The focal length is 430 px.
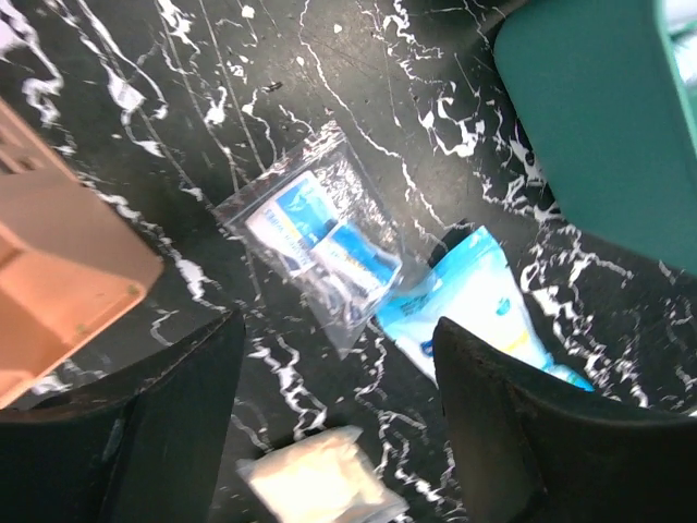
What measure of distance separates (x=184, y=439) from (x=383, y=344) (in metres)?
0.22

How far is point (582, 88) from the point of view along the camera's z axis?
0.617 ft

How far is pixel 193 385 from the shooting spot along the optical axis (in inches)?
3.87

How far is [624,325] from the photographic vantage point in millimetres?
331

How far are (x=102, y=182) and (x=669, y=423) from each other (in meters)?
0.27

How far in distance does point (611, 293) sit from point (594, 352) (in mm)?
50

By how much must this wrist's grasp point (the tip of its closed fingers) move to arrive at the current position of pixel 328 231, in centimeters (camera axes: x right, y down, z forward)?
(-0.6, -3.9, 11.4)

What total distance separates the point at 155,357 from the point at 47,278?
0.20 metres

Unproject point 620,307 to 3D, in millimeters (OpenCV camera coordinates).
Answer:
(215, 33, 325)

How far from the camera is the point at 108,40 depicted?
22.2cm

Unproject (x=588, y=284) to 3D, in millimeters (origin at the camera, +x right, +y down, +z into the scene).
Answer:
(184, 15, 314)

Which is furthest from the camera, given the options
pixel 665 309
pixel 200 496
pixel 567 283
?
pixel 665 309

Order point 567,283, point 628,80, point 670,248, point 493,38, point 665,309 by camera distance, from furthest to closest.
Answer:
point 665,309 > point 567,283 > point 493,38 > point 670,248 > point 628,80

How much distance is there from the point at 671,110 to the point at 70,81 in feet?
0.91

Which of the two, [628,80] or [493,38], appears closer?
[628,80]

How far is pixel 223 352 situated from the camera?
0.12 metres

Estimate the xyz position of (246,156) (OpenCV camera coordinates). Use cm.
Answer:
(-5.5, -6.4, 25.1)

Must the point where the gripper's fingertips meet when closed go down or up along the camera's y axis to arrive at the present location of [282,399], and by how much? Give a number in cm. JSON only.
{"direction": "down", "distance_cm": 7.8}

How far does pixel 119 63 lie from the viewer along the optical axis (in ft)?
0.74

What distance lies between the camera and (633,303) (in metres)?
0.33

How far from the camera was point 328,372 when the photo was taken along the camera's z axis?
0.31 m

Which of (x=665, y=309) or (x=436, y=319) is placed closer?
(x=436, y=319)

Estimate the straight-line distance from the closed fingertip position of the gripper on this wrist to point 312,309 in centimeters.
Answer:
14.1

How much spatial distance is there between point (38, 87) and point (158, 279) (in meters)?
0.12

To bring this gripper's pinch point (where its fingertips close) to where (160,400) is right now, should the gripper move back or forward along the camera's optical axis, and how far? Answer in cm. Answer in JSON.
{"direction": "back", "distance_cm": 6.8}

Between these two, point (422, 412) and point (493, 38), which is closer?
point (493, 38)

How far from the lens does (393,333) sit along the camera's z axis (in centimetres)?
28.4
